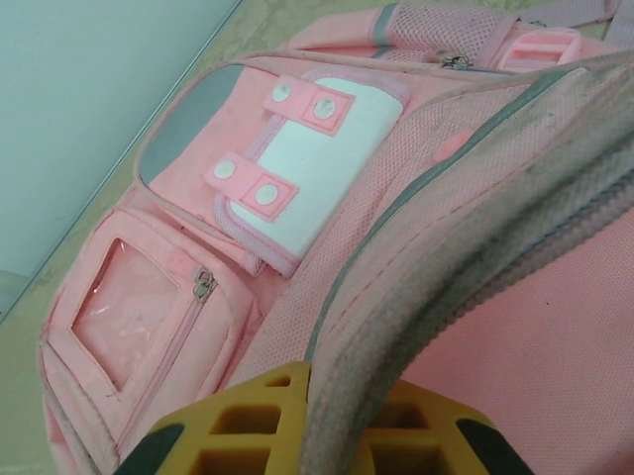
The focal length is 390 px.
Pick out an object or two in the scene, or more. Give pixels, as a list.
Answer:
- bag [466,228]

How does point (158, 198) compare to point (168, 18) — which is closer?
point (158, 198)

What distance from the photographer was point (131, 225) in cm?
24.7

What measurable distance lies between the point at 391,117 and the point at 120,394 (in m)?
0.204

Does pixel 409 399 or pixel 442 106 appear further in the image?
pixel 442 106

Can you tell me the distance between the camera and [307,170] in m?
0.206

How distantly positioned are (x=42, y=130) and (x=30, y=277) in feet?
0.729

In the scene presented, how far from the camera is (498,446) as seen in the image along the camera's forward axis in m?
0.057

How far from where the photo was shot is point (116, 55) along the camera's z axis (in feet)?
1.610

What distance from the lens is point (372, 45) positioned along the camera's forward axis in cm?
26.9

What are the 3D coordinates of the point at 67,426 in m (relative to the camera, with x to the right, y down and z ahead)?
(-0.139, 0.108, 0.216)

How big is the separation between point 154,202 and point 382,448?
0.221 meters

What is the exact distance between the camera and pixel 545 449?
0.126 meters

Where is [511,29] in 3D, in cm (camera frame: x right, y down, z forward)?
(11.2, -11.6, 21.5)

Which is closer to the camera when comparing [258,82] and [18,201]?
[258,82]

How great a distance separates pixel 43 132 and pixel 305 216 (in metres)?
0.460

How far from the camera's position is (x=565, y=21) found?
0.252m

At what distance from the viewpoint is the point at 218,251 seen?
0.690ft
